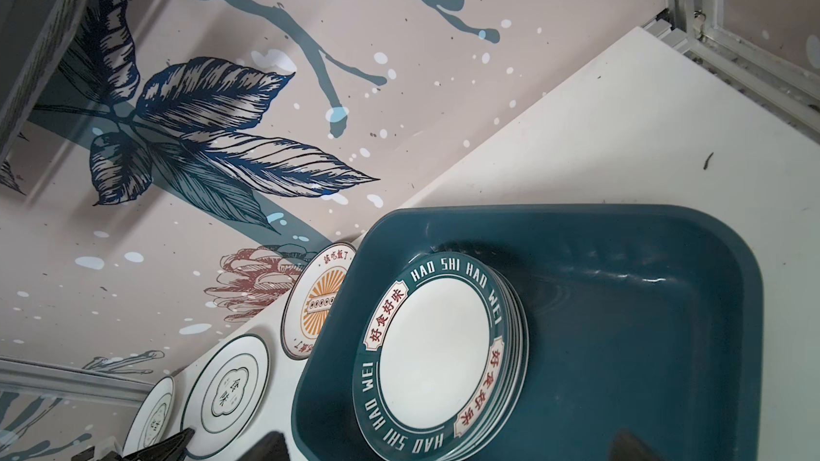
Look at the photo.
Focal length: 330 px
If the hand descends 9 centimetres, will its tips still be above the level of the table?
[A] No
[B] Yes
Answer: [B]
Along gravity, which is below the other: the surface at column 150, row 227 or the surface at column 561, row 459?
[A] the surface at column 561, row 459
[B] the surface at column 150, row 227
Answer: [A]
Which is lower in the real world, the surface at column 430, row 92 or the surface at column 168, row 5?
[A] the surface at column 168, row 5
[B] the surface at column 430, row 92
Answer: [B]
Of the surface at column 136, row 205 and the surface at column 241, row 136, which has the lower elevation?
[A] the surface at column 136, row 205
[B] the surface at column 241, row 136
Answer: [B]
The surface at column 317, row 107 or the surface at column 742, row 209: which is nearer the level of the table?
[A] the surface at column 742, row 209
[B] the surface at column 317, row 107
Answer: [A]
